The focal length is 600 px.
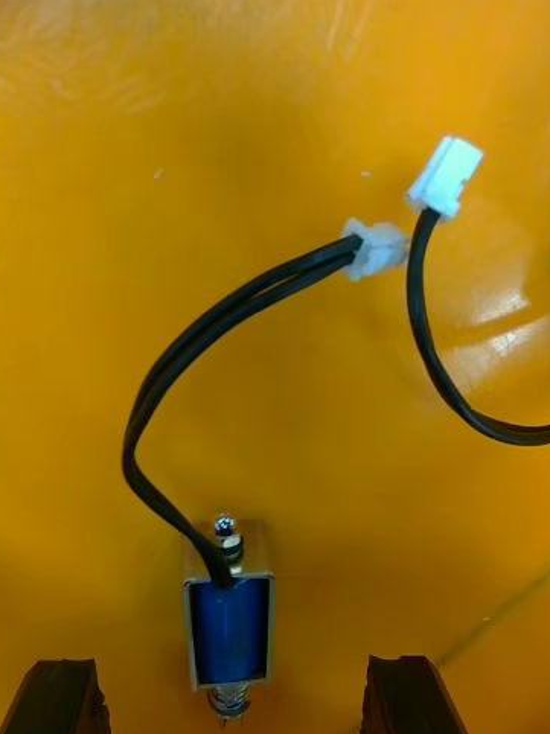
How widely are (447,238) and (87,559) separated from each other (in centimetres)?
8.3

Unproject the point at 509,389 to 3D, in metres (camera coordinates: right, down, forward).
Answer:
(0.041, 0.004, 0.107)

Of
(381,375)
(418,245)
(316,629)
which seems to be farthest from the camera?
(316,629)

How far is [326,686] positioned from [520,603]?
0.156ft

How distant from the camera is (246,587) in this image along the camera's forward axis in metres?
0.098

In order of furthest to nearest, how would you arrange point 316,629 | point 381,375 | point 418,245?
point 316,629 → point 381,375 → point 418,245

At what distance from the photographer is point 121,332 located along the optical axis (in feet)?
0.293

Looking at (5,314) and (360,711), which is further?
(360,711)

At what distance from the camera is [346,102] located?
0.268ft

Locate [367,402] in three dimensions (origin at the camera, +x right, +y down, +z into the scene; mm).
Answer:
(16, 6, 103)

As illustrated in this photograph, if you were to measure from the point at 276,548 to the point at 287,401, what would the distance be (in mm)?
32

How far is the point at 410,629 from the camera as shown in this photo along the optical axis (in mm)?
132

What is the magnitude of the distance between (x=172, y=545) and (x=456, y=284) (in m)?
0.067

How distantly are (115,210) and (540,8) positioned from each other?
0.062 metres

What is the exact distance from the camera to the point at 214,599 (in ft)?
0.321

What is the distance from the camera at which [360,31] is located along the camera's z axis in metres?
0.078

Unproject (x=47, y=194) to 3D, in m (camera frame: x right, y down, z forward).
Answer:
(-0.030, -0.023, 0.079)

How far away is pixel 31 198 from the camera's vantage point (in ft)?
0.259

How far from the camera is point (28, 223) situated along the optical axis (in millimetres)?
80

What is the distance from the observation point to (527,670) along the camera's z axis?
12.6 cm

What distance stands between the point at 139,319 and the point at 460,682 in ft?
0.365

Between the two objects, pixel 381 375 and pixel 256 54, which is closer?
pixel 256 54

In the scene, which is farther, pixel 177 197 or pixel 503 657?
pixel 503 657
